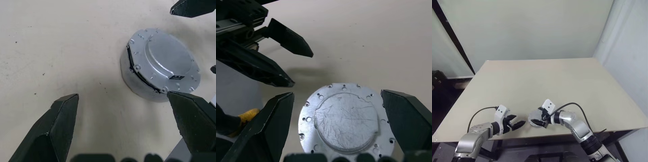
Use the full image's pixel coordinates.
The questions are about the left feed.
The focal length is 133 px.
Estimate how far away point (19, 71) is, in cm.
12.4
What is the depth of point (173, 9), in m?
0.136
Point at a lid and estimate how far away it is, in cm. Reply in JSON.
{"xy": [165, 62], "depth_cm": 13.7}
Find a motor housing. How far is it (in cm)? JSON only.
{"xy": [135, 86], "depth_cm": 14.1}
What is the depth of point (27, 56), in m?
0.132
